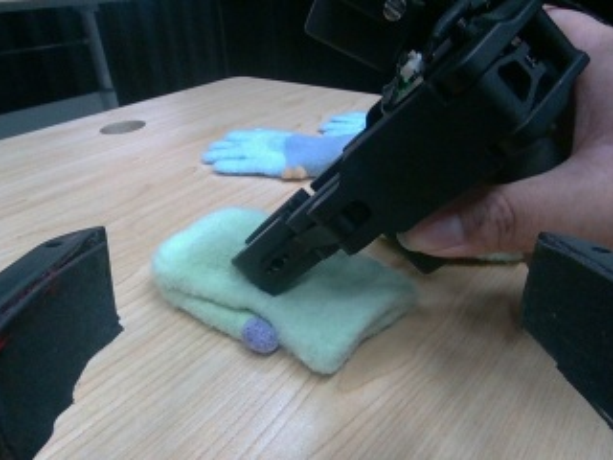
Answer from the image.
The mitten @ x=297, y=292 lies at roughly 17.7 centimeters from the camera.
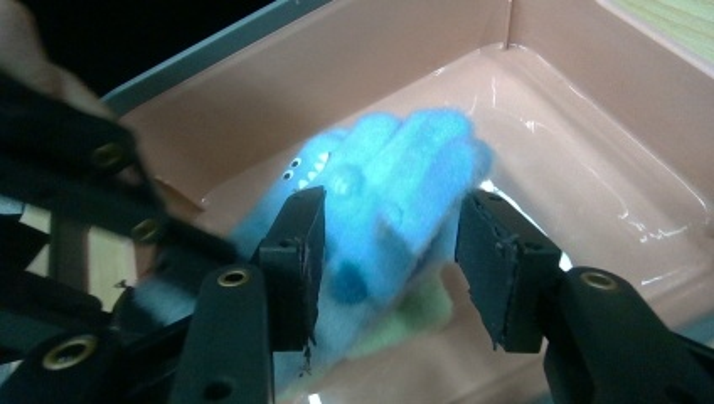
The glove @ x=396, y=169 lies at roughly 13.7 centimeters from the camera.
